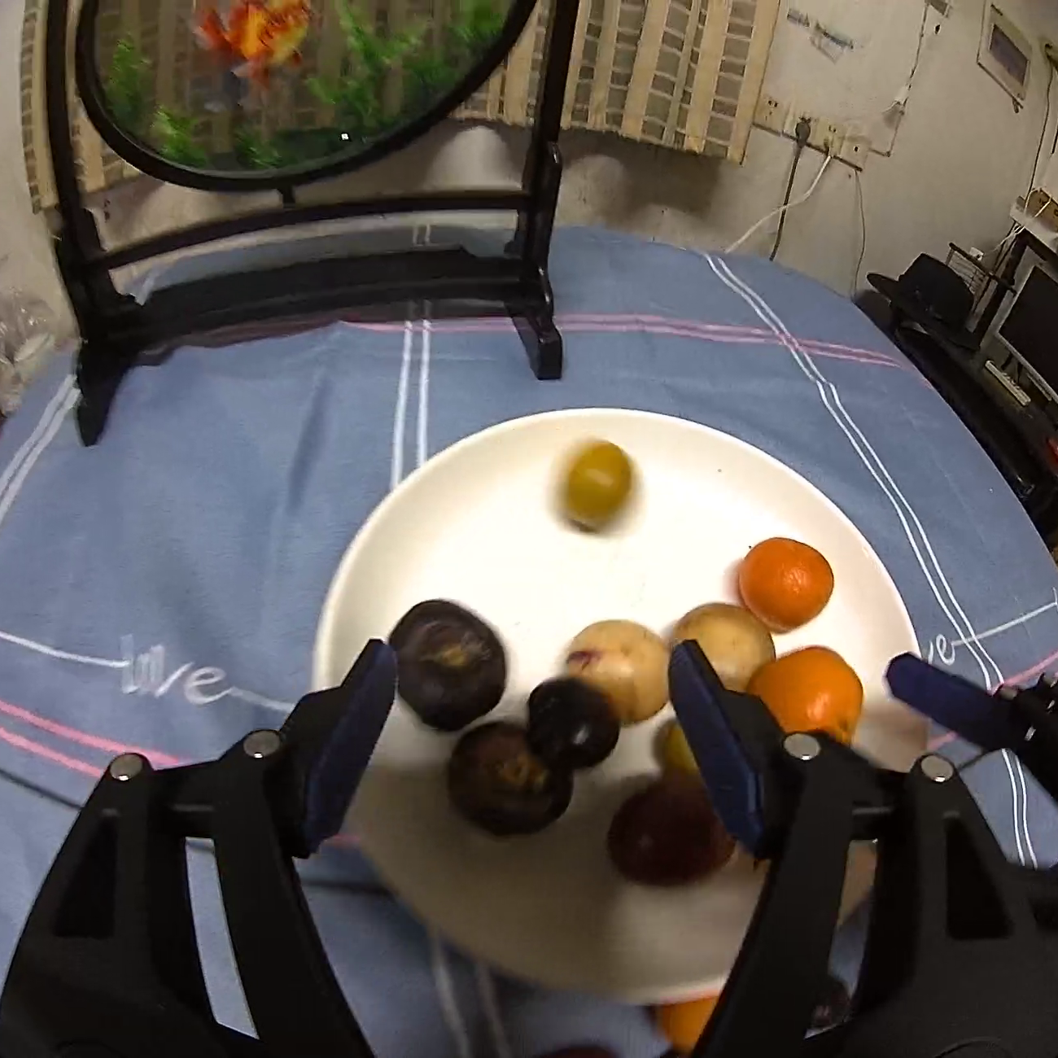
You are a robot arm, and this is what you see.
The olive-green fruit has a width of 3.1 centimeters.
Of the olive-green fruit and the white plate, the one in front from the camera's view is the olive-green fruit.
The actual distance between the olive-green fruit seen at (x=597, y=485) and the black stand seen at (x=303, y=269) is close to 25.9 centimeters.
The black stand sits 29.3 centimeters from the camera.
